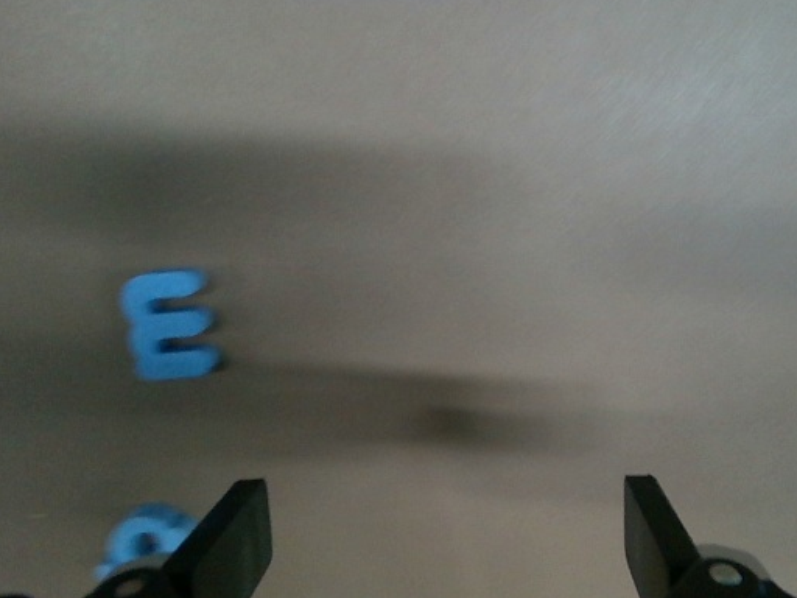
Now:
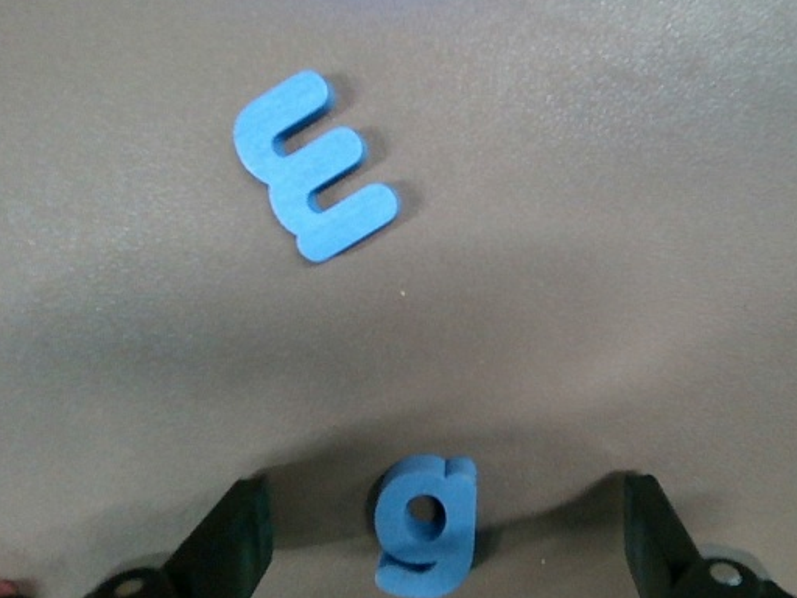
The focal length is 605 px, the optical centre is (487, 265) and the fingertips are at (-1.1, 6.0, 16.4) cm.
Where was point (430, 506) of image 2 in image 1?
[148, 542]
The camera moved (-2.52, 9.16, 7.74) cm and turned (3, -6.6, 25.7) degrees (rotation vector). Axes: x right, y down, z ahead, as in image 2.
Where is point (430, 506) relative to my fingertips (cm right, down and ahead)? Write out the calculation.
Match in image 1: (148, 542)
Lens distortion: small
With the camera's turn undone = (148, 542) rotated by (-3, 6.6, -25.7) degrees = (378, 672)
Parallax in y = 672 - 506 = 166 px
Pixels from centre = 672 - 265 = 407 px
Depth = (focal length * move down - pixels from centre * move ahead) / parallax = (605 * 9.16 - 407 * 7.74) / 166 = (5541.8 - 3150.18) / 166 = 2391.62 / 166 = 14.4 cm
Right of the camera = (x - centre x) * depth / focal length = (430 - 487) * 14.4 / 605 = -1.4 cm
Down from the camera = (y - centre y) * depth / focal length = (506 - 265) * 14.4 / 605 = 5.7 cm
From the fingertips = (right, down, depth) - fingertips = (-1.4, 5.7, 14.4) - (-1.1, 6.0, 16.4) = (-0.3, -0.3, -2.0) cm
If I closed now, would that point be between the fingertips? yes
